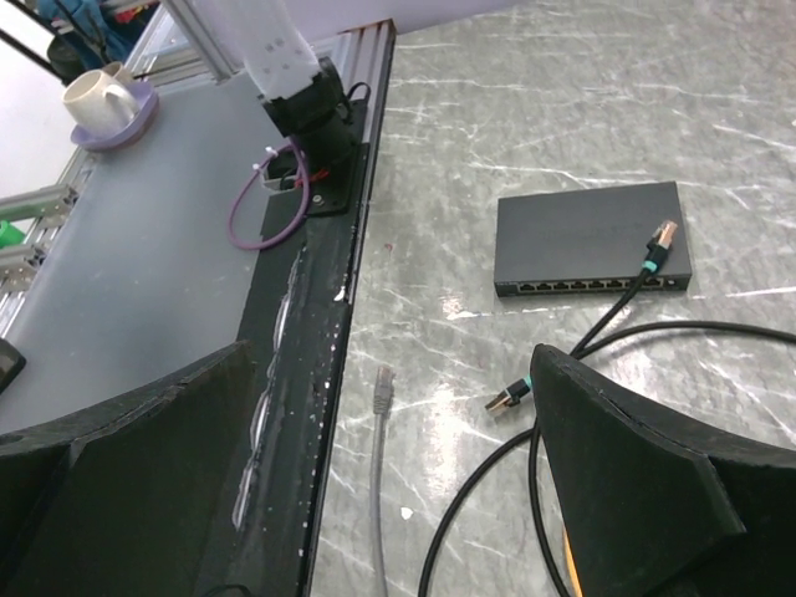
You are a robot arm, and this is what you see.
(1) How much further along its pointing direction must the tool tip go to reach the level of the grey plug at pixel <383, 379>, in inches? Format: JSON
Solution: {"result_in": 5.6}
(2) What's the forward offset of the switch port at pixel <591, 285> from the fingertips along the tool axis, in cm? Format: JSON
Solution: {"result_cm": 19.5}
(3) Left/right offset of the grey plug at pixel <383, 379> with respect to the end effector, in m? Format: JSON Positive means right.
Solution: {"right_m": -0.017}
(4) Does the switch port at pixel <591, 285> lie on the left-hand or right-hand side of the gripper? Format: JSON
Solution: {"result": "right"}
